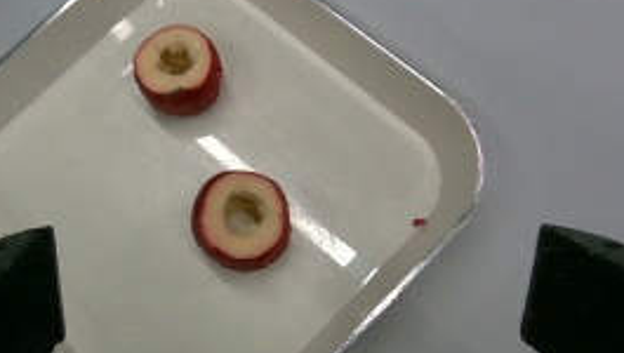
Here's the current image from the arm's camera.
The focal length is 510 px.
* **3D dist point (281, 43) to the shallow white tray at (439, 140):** 66 mm
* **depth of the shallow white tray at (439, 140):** 170 mm
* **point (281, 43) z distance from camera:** 189 mm
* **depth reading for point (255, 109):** 180 mm
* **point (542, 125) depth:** 179 mm
